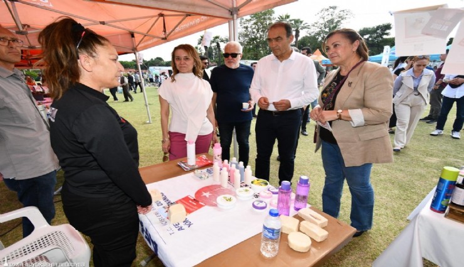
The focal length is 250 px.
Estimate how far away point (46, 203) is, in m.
1.92
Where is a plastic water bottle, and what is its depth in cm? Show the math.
Location: (271, 234)
Edge pixels: (268, 257), (274, 208)
Apparent size = sqrt((274 - 268)**2 + (257 - 208)**2) = 49 px
True size ~ 21.8 cm
Distance = focal length * true size / apparent size = 250 * 21.8 / 49 = 111.2 cm
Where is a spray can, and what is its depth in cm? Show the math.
Location: (444, 189)
Edge pixels: (436, 212), (452, 167)
Apparent size = sqrt((452 - 436)**2 + (212 - 167)**2) = 48 px
True size ~ 24.0 cm
Distance = focal length * true size / apparent size = 250 * 24.0 / 48 = 125.0 cm
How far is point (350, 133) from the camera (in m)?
1.76
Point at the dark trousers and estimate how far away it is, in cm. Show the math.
Location: (284, 141)
Edge pixels: (268, 179), (280, 112)
Apparent size = sqrt((280 - 268)**2 + (179 - 112)**2) = 68 px
True size ~ 68.3 cm
Distance = focal length * true size / apparent size = 250 * 68.3 / 68 = 251.1 cm
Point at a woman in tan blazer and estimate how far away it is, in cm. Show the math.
Location: (352, 125)
Edge pixels: (353, 31), (355, 236)
Apparent size = sqrt((355 - 353)**2 + (236 - 31)**2) = 205 px
True size ~ 141.4 cm
Distance = focal length * true size / apparent size = 250 * 141.4 / 205 = 172.4 cm
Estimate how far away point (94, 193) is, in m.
1.19
